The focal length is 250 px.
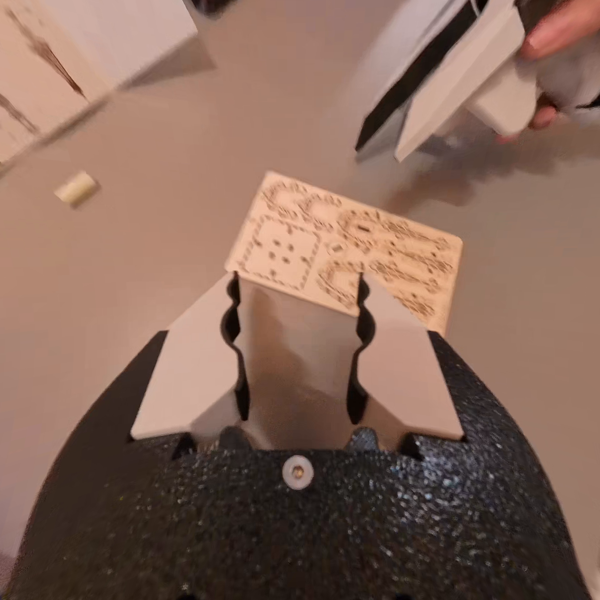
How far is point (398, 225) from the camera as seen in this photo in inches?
8.04

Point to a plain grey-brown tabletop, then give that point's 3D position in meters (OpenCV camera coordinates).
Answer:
(137, 292), at (-0.114, -0.005, 0.176)

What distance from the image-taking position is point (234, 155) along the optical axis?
207 mm

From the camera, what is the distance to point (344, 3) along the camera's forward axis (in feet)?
0.838

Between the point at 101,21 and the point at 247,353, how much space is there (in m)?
0.263

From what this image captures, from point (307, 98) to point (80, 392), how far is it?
288 mm

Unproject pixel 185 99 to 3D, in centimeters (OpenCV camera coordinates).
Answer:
(-9.8, -17.1, 21.5)

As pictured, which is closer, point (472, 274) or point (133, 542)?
point (133, 542)

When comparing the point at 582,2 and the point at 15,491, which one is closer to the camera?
the point at 582,2

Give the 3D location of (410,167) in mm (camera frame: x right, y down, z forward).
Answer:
(96, -115, 219)

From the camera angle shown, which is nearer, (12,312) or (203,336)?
(203,336)

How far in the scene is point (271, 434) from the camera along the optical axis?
0.164 metres

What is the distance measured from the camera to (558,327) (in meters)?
0.197

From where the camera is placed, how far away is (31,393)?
157 mm

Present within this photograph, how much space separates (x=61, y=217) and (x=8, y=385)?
4.59 inches

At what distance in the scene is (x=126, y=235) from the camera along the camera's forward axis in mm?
184

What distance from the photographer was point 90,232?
0.183 m

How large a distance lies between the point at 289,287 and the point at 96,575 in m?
0.158
